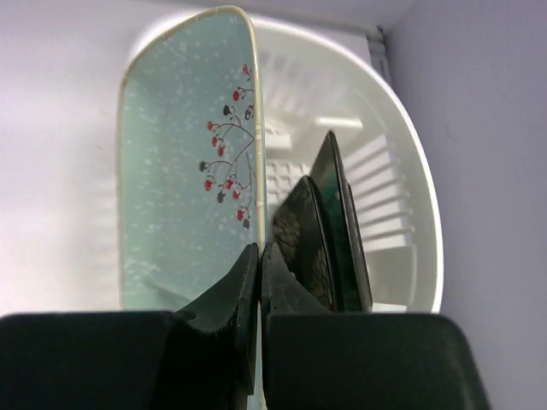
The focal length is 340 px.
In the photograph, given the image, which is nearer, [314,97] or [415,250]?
[415,250]

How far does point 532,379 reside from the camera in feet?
1.42

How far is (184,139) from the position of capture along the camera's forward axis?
21.2 cm

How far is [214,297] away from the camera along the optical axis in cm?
8.6

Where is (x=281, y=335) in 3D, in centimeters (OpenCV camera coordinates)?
(0.1, 1.2, 3.2)

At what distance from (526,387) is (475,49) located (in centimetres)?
47.2

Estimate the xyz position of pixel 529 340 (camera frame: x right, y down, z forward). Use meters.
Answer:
(0.330, 0.173, 0.434)

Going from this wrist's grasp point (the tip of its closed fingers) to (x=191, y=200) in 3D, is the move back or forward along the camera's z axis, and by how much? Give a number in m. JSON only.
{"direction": "forward", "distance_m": 0.056}

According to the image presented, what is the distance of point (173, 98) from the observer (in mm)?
210

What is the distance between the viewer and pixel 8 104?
15.91 inches

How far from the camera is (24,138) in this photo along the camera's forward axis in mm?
401

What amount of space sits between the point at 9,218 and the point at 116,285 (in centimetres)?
14.0

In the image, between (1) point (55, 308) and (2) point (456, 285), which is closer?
(1) point (55, 308)

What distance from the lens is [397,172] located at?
42.2 cm

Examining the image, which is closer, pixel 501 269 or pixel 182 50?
pixel 182 50

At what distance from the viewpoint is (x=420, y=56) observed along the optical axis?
590mm

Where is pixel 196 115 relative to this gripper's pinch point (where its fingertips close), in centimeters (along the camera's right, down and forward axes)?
(-4.3, -7.5, 5.6)

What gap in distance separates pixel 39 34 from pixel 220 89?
405mm

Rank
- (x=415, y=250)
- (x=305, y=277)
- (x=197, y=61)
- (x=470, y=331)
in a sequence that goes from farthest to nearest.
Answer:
(x=470, y=331) → (x=415, y=250) → (x=305, y=277) → (x=197, y=61)

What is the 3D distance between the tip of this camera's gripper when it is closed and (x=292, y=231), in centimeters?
23.6

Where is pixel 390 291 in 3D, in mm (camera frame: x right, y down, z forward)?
(138, 101, 406)

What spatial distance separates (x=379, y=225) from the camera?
448mm

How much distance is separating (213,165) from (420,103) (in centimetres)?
51.8

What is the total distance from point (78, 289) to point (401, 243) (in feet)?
1.26

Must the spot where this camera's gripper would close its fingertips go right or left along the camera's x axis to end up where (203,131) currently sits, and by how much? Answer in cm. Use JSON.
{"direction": "left", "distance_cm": 3.8}

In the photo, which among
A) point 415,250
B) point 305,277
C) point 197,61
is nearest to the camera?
point 197,61

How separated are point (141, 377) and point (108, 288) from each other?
0.42 m
